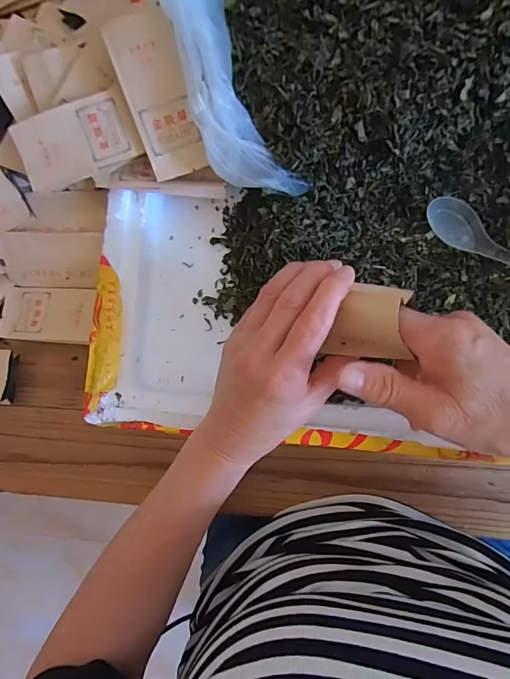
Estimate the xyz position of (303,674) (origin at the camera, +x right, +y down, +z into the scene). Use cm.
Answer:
(2.2, 15.1, 16.4)

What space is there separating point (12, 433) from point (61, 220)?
0.689 feet

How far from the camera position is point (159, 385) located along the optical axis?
343 mm

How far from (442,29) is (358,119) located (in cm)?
7.1

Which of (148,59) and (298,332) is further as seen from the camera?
(148,59)

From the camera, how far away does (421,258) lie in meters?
0.32

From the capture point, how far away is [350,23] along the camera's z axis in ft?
0.88

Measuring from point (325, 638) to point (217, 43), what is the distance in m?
0.37

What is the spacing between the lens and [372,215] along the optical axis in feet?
1.06

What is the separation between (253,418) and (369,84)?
0.24 metres

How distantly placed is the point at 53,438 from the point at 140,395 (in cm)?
12.4

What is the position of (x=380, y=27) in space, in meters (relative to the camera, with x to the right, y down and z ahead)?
(0.083, -0.205, 0.259)

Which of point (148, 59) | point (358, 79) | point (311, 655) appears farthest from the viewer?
point (148, 59)

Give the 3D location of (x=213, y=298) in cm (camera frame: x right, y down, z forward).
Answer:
(-3.7, -3.6, 34.7)

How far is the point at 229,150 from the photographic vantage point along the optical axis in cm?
29.2

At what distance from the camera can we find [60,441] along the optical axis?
37.7 cm

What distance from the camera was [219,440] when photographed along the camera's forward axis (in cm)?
26.0

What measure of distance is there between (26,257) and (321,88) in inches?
11.65

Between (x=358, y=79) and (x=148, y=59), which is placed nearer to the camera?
(x=358, y=79)

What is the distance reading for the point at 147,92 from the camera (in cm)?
30.9

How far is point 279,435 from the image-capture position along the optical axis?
0.26m

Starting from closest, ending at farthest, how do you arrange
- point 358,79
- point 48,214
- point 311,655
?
point 311,655
point 358,79
point 48,214

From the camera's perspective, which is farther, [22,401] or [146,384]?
[22,401]
